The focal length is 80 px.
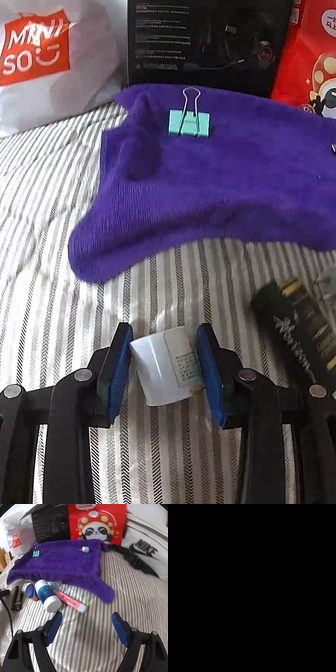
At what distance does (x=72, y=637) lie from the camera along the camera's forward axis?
125 mm

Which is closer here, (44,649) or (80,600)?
(44,649)

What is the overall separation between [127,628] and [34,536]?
0.537m

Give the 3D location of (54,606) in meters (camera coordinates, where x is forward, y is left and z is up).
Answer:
(0.145, 0.058, -0.036)

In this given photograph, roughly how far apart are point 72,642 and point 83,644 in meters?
0.019

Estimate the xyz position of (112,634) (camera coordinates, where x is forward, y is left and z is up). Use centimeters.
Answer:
(12.3, -5.4, -8.8)

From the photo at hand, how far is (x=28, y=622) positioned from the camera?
139 mm

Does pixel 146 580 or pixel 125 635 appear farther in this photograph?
pixel 146 580

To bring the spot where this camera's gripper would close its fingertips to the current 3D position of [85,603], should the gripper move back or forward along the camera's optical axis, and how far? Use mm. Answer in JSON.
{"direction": "forward", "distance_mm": 37}

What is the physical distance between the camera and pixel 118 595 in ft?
0.568

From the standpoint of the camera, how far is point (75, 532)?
0.936 ft

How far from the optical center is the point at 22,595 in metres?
0.181

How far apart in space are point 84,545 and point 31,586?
0.808 ft

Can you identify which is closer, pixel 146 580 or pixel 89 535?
pixel 146 580

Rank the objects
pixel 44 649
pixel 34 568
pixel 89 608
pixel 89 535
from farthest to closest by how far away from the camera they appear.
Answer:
pixel 89 535 → pixel 34 568 → pixel 89 608 → pixel 44 649

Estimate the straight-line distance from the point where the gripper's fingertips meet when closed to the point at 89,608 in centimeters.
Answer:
3.2

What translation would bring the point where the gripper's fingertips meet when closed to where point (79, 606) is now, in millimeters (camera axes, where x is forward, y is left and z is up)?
(24, 14, 7)

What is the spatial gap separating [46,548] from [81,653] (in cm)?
41.3

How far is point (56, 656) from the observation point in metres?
0.100

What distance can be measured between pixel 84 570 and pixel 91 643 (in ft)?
0.587

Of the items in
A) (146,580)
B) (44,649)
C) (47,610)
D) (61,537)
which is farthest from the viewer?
(61,537)

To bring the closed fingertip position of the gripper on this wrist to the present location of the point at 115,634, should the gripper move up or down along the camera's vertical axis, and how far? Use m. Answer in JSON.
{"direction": "down", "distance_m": 0.045}

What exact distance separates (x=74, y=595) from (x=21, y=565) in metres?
0.283

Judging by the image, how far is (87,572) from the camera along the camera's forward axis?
0.213m

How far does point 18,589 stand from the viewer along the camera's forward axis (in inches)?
7.26

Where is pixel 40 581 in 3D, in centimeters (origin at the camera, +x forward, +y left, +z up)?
(16.4, 10.0, 1.6)

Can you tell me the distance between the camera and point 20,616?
0.145 meters
